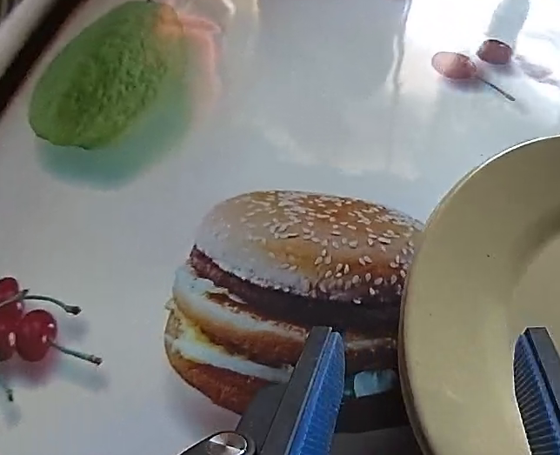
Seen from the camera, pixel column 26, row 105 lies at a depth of 22.4 centimetres.
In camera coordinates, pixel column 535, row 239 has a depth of 14.9 centimetres.
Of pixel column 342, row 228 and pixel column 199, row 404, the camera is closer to pixel column 199, row 404.
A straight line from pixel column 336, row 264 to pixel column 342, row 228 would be 1.4 centimetres long.
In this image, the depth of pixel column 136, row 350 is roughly 17.0 centimetres.
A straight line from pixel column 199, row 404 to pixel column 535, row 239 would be 11.6 centimetres long.
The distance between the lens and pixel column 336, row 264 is 18.1 centimetres.
